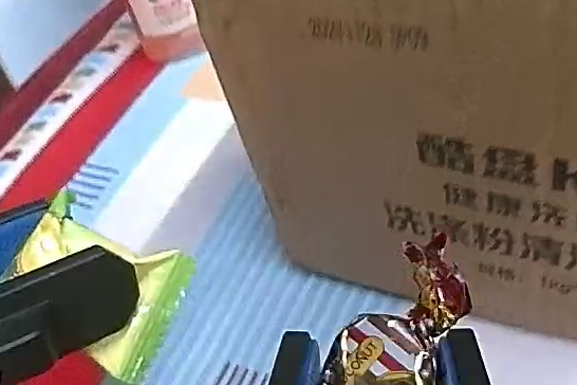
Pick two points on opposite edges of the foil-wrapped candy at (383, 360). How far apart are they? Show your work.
Actual size ≈ 1.8 cm
Opposite edges: (334, 341), (434, 381)
Size in pixels = √((434 − 334)² + (381 − 341)²) = 108 px
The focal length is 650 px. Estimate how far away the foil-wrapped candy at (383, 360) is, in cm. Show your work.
Distance from the camera = focal length × actual size ÷ size in pixels = 650 × 1.8 ÷ 108 = 10.8 cm
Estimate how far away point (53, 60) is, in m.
0.44
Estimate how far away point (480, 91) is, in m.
0.15
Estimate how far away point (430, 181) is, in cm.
18.9
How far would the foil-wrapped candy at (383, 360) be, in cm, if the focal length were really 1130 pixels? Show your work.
Distance from the camera = focal length × actual size ÷ size in pixels = 1130 × 1.8 ÷ 108 = 18.8 cm
